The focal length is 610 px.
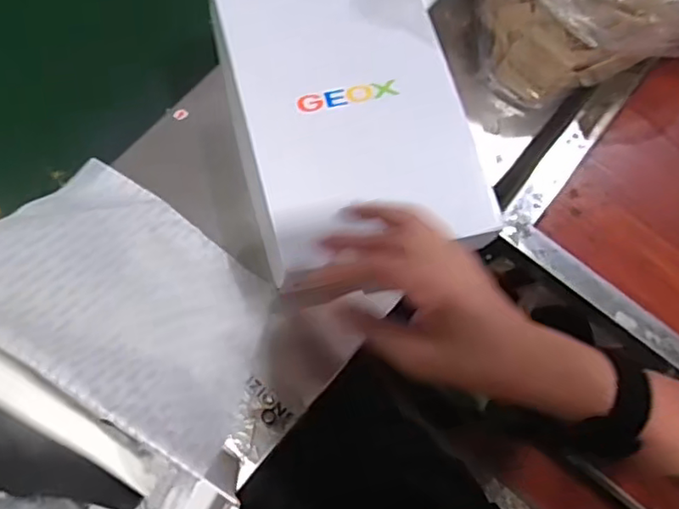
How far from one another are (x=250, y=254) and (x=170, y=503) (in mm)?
205

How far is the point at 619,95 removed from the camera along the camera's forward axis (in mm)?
594

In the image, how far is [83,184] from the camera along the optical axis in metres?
0.504

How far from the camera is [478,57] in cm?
62.9

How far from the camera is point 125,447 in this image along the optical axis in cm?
38.1

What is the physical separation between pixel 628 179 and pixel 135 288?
1.445ft

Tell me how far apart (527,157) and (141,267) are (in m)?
0.354

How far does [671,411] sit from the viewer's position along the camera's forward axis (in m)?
0.397

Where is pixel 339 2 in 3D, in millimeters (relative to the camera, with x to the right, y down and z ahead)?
(-6, -221, 542)

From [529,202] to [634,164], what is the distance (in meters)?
0.114

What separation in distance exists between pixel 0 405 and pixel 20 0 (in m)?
0.658

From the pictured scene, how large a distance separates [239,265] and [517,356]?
23.3 cm

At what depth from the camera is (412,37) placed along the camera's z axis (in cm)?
54.7

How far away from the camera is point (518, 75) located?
1.959ft

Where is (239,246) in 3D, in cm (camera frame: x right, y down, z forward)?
(-8.9, -0.7, 51.6)

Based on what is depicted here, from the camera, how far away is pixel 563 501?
111.7 centimetres

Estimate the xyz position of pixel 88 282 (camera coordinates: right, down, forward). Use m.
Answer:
(-0.195, 0.021, 0.447)

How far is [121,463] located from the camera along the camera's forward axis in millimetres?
377
